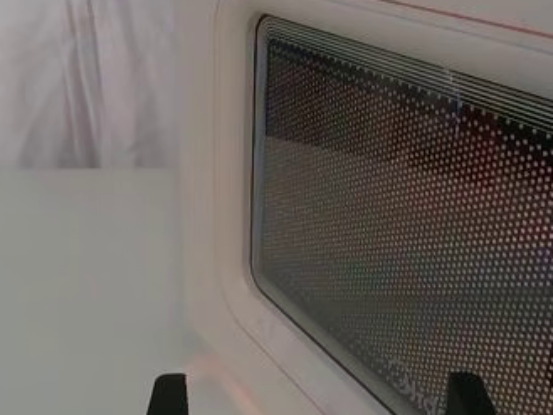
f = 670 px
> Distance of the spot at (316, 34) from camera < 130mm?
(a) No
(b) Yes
a
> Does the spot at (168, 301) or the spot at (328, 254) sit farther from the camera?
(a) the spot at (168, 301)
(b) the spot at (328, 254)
a
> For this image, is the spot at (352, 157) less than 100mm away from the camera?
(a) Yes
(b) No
b
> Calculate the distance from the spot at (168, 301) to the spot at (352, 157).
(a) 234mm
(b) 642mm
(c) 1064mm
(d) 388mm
a
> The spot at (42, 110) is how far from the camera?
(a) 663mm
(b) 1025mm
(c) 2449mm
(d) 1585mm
a
